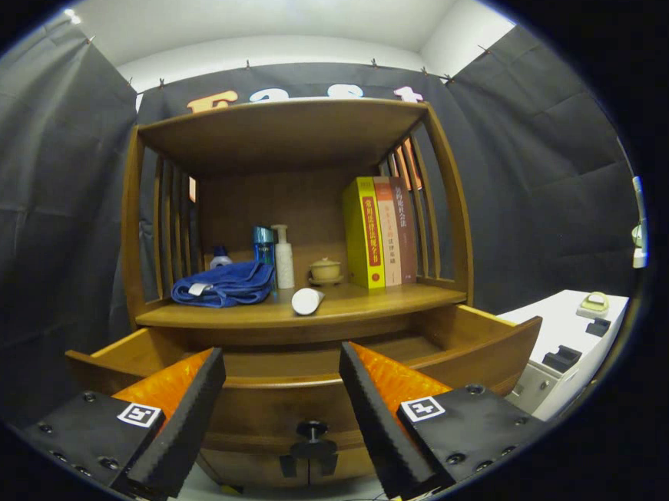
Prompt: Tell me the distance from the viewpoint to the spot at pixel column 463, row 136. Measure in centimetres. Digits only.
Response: 132.3

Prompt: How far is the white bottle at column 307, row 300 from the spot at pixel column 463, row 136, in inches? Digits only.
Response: 63.5

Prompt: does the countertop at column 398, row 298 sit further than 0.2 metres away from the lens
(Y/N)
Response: Y

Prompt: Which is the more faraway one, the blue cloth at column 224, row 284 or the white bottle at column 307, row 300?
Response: blue cloth

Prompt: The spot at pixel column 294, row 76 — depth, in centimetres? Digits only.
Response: 128.8

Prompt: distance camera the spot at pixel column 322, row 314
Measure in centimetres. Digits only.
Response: 36.2

